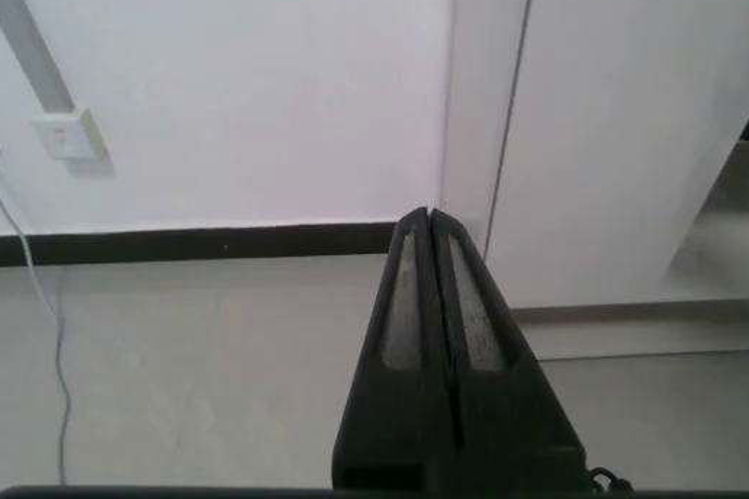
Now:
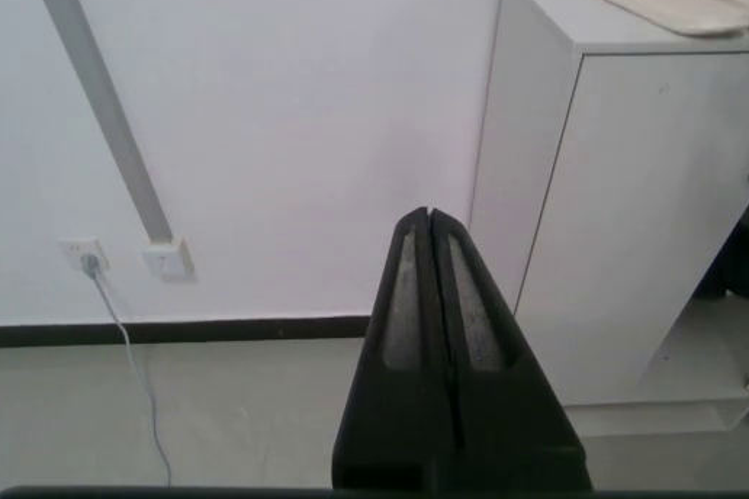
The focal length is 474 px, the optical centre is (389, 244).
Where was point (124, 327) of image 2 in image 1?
[28, 240]
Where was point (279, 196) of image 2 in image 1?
[201, 43]
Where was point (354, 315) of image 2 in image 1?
[313, 225]
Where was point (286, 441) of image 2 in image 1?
[221, 369]
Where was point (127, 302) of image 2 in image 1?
[26, 203]
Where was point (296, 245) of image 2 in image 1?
[231, 120]
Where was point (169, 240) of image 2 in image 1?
[68, 108]
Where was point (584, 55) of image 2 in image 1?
out of view
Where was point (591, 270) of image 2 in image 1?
[605, 49]
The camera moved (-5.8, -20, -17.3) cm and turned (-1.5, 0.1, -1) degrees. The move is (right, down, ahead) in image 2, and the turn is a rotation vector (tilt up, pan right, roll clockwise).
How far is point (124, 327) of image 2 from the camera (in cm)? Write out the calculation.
Match in image 1: (28, 240)
Lens distortion: small
Corrected for the turn = (28, 240) rotated by (1.5, -0.1, 1) degrees = (27, 221)
Disparity in y = 221 - 327 = -106 px
Pixels from centre = 221 - 244 = -23 px
Depth = (focal length · move down - pixels from centre · move ahead) / disparity = (474 · (-20) - (-23) · (-17.3)) / (-106) = (-9480 - 397.9) / (-106) = -9877.9 / (-106) = 93.2 cm
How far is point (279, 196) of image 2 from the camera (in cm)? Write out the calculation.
Match in image 1: (201, 43)
Lens distortion: small
Corrected for the turn = (201, 43) rotated by (1.5, -0.1, 1) degrees = (202, 25)
Disparity in y = 25 - 196 = -171 px
Pixels from centre = 25 - 244 = -219 px
Depth = (focal length · move down - pixels from centre · move ahead) / disparity = (474 · (-20) - (-219) · (-17.3)) / (-171) = (-9480 - 3788.7) / (-171) = -13268.7 / (-171) = 77.6 cm
